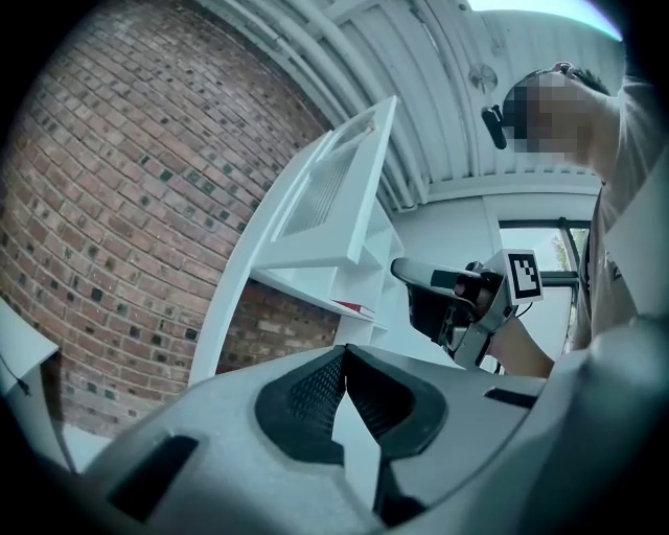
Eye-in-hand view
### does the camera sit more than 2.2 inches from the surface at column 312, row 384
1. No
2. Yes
2

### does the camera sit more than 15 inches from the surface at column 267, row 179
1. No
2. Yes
2

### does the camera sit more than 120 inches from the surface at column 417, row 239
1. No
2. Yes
1

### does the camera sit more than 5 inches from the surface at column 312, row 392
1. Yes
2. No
2

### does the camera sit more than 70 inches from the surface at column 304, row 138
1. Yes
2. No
2

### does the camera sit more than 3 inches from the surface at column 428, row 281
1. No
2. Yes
2

